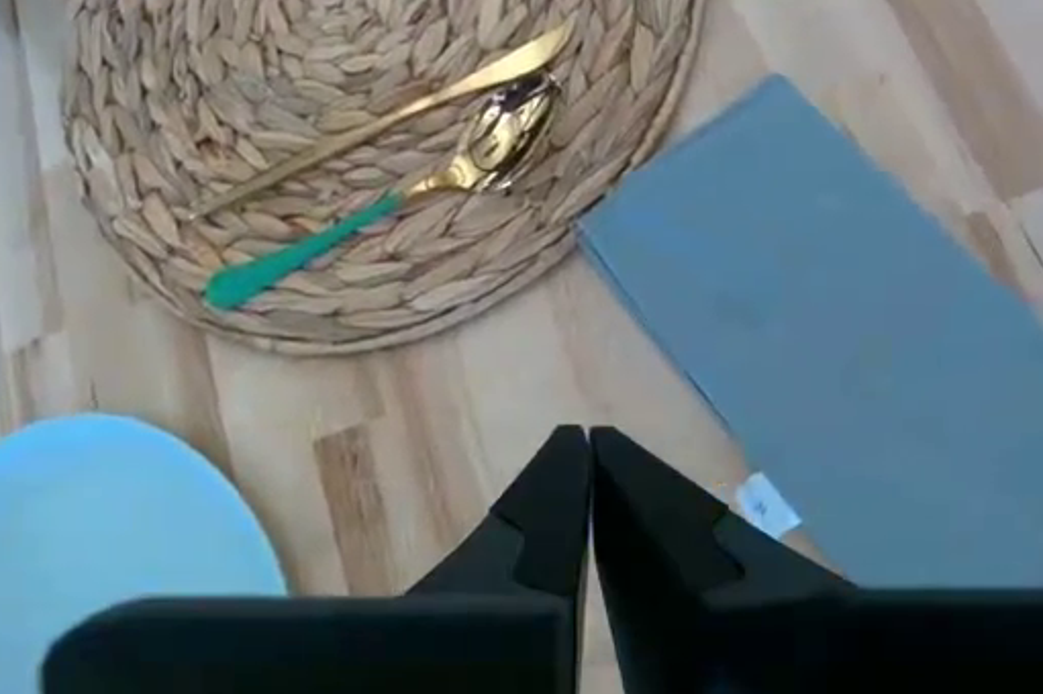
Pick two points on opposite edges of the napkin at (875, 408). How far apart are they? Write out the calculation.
Real span ≈ 11.6 cm
Edge pixels: (790, 497), (995, 284)
Apparent span = sqrt((995 - 790)^2 + (497 - 284)^2) = 296 px
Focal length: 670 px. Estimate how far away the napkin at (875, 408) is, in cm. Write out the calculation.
Depth = focal length * real span / apparent span = 670 * 11.6 / 296 = 26.3 cm
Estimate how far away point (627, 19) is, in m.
0.310
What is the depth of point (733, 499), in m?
0.272
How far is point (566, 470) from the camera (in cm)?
8.7
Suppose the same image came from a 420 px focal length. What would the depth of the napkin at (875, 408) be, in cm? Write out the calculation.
Depth = focal length * real span / apparent span = 420 * 11.6 / 296 = 16.5 cm
